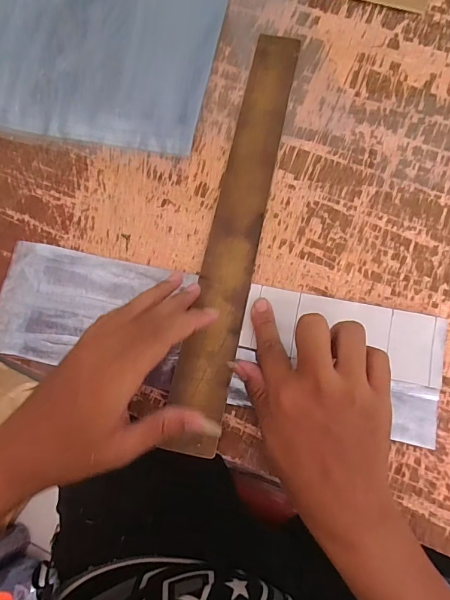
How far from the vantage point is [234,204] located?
371 millimetres

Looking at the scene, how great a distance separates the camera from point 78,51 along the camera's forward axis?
1.394 ft

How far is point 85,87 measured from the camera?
0.411m

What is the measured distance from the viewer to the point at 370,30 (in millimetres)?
431

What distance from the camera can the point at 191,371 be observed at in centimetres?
32.4

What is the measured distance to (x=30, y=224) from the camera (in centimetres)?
37.6

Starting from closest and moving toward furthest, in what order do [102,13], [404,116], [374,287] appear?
[374,287]
[404,116]
[102,13]

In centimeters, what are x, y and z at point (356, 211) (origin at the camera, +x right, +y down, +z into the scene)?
(12.7, -8.5, 36.9)

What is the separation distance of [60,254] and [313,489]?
0.294m

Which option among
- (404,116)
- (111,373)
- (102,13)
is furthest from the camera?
(102,13)

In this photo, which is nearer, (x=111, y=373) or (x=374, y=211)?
(x=111, y=373)

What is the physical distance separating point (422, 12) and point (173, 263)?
1.341 ft

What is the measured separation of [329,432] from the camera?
0.848 feet

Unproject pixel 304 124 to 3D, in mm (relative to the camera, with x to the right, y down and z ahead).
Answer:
(82, -181, 397)

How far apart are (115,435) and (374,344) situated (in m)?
0.219

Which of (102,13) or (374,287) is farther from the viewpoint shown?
(102,13)

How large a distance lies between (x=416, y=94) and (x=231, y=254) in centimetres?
26.8

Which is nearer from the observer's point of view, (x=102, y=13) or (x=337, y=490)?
(x=337, y=490)

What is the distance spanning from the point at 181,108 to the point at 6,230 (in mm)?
216

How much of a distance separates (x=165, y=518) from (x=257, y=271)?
36.2cm

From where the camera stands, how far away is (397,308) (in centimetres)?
34.2

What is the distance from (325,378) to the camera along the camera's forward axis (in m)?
0.267

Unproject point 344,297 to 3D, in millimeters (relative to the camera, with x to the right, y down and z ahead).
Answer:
(109, -2, 347)
